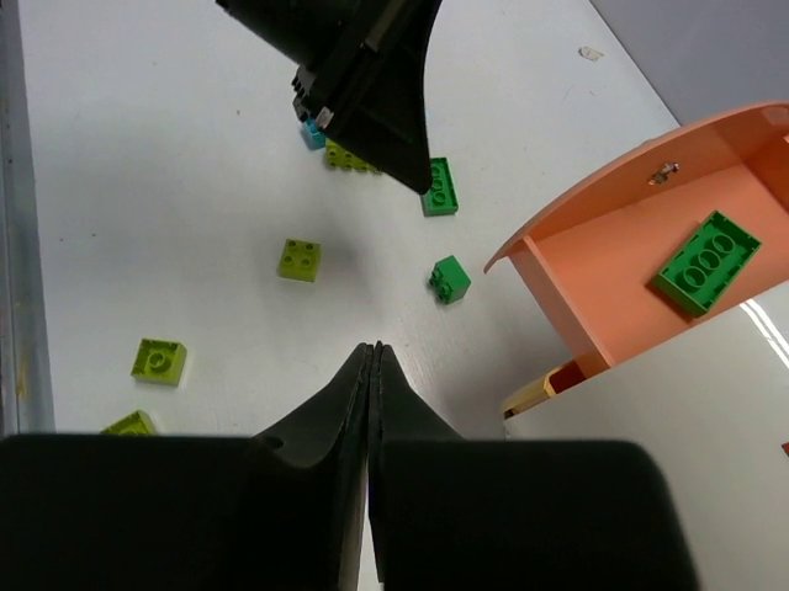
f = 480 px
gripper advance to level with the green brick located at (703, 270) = 0.101 m
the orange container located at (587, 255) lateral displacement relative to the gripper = 0.115 m to the right
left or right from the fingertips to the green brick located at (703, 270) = Right
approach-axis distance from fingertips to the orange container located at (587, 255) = 0.112 m
